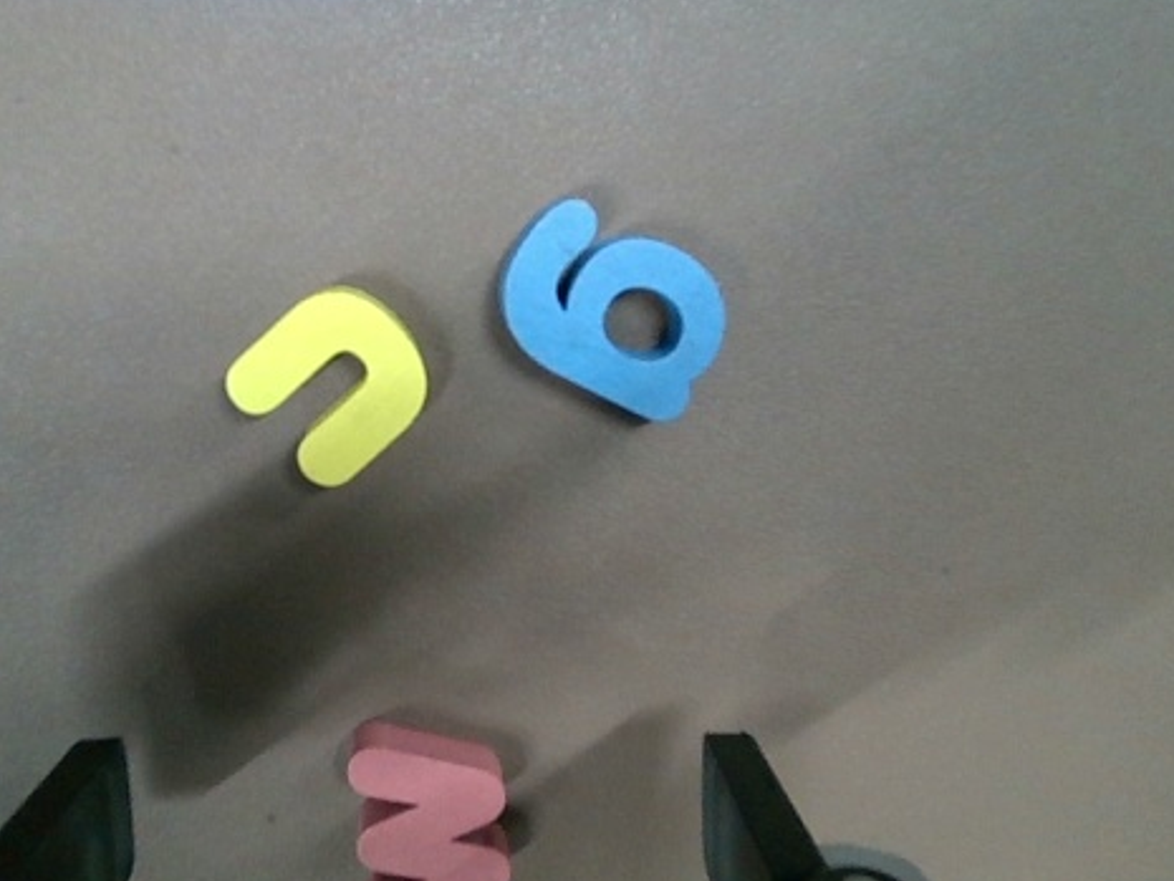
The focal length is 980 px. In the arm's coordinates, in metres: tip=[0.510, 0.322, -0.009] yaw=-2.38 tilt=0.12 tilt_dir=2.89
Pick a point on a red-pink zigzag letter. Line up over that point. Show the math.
Red-pink zigzag letter: pixel (435, 851)
Spot straight below the gripper: (418, 751)
Gap right in the image ≈ 0.002 m
Gap up in the image ≈ -0.013 m
Image right, in the arm's axes = (cos(yaw), sin(yaw)) = (cos(-2.38), sin(-2.38)) = (-0.724, -0.690)
Image up, in the arm's axes = (-sin(yaw), cos(yaw)) = (0.690, -0.724)
Move = gap right × image right + gap up × image up = 0.002 × (-0.724, -0.690) + (-0.013) × (0.690, -0.724) = (-0.010, 0.008) m
New position = tip + move = (0.510, 0.322) + (-0.010, 0.008) = (0.500, 0.330) m
Distance to move = √((-0.010)² + 0.008²) = 0.013 m
Lined up already (within 0.02 m)? 0.013 < 0.02, so yes
